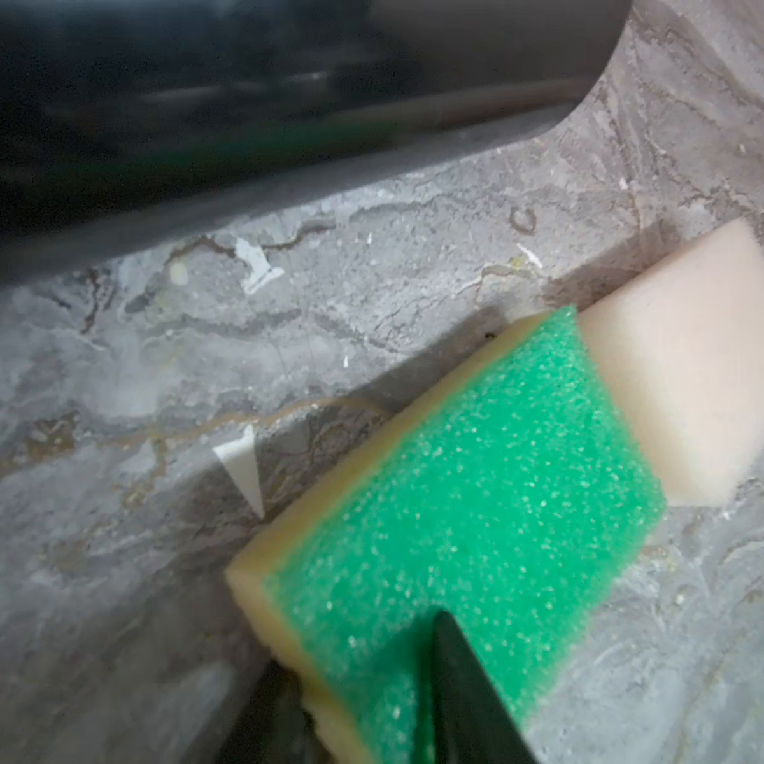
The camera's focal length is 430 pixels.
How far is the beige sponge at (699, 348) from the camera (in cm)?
14.3
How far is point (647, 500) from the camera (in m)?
0.127
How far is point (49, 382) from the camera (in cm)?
8.7
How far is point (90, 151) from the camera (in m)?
0.056
